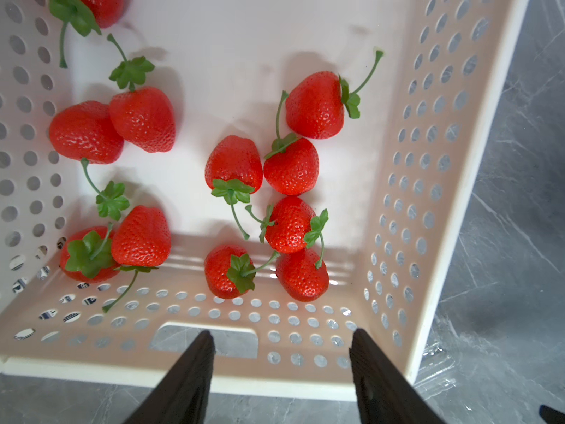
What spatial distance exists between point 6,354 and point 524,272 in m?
0.384

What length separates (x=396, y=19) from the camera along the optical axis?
0.544ft

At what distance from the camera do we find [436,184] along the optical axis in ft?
0.447

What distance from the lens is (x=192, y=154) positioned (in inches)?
7.27

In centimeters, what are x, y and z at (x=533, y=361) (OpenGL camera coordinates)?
(25.3, -14.1, -23.7)

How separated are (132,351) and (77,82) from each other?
177 mm

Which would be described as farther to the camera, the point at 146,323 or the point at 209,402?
the point at 209,402

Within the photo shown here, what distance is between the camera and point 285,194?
0.590 ft

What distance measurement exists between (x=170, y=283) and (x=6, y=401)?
0.218 meters

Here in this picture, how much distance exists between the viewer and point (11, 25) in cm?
13.5

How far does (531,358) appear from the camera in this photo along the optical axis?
0.236m

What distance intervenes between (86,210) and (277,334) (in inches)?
6.95

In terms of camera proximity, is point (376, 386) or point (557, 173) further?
point (557, 173)

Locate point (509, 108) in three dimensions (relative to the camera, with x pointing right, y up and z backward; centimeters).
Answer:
(17.8, 7.6, -18.1)

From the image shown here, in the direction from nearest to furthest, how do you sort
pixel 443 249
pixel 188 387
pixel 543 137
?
pixel 188 387 < pixel 443 249 < pixel 543 137

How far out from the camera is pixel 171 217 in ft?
0.642

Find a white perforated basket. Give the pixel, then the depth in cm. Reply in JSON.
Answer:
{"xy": [466, 184], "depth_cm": 12.0}

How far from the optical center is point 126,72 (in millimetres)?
152
